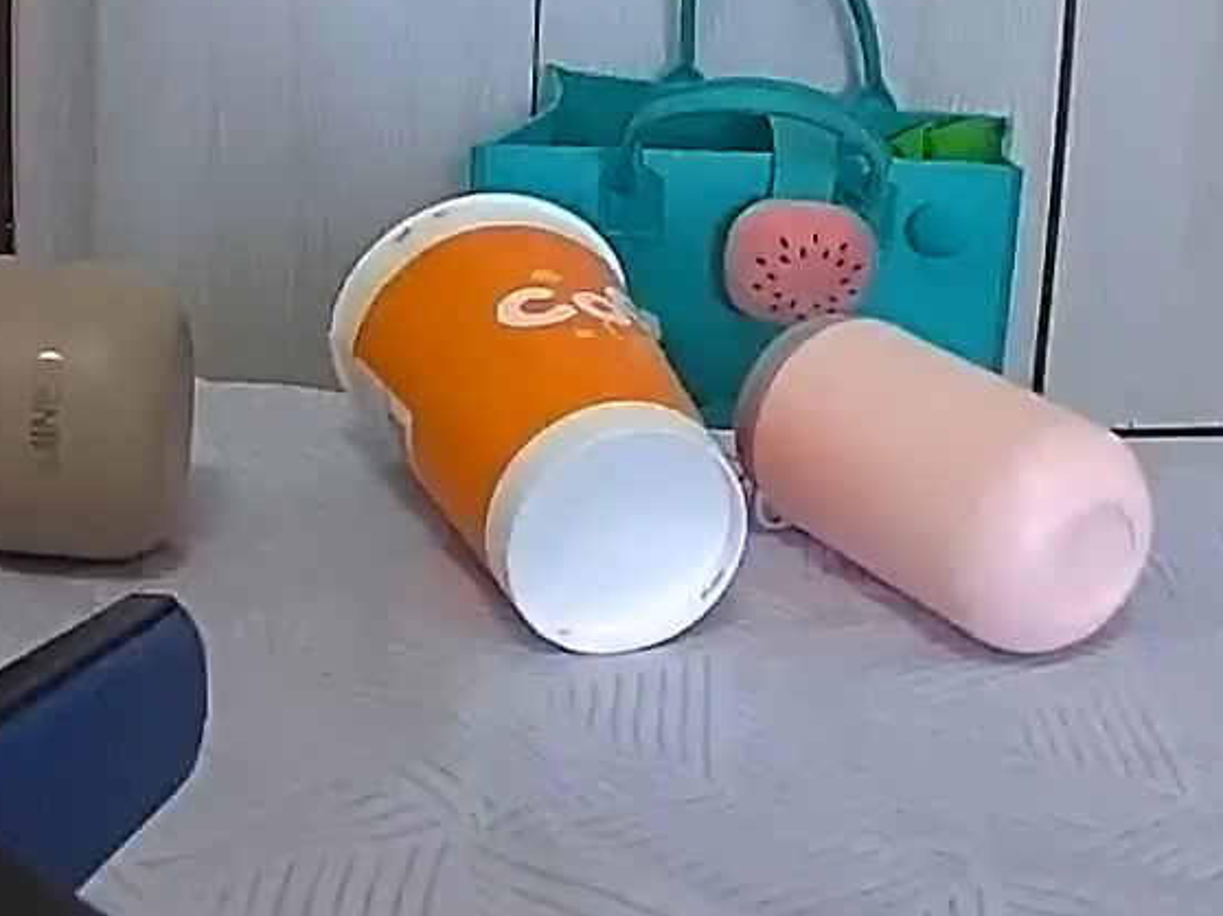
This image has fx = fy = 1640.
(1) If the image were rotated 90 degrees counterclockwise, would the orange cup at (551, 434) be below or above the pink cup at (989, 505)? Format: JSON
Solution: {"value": "below"}
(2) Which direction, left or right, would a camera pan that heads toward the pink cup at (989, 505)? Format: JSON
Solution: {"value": "right"}
